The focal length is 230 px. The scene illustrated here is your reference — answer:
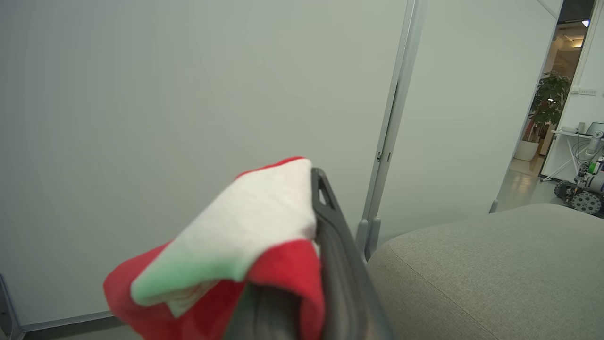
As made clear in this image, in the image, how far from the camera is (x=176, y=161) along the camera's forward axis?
1.689 ft

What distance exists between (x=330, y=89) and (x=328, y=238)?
61.3cm

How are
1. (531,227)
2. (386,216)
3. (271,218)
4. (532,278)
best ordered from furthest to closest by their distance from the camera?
1. (386,216)
2. (531,227)
3. (532,278)
4. (271,218)

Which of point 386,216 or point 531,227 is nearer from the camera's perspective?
point 531,227

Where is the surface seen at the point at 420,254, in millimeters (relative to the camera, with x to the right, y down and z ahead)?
(262, 210, 511)

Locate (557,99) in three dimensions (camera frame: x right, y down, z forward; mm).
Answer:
(3650, -884, 3140)

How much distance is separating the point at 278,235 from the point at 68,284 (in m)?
0.717

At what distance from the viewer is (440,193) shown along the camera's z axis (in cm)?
103.8

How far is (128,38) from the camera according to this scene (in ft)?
1.334

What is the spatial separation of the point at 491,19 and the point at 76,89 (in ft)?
4.233

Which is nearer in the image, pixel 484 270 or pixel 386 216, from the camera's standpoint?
pixel 484 270

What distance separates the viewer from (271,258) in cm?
6.1

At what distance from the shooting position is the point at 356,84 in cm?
67.5

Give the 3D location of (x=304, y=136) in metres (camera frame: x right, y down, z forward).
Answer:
(0.001, -0.069, 0.646)

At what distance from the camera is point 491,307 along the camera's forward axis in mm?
381

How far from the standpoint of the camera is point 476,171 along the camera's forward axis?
3.693 feet

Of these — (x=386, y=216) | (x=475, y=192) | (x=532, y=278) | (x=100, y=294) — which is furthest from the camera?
(x=475, y=192)

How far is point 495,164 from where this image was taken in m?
1.189

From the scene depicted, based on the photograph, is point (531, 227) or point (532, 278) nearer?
point (532, 278)

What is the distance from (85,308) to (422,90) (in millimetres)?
1149

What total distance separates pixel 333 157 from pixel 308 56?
0.981ft

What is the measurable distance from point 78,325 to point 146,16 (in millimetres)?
768

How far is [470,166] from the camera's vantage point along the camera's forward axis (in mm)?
1085
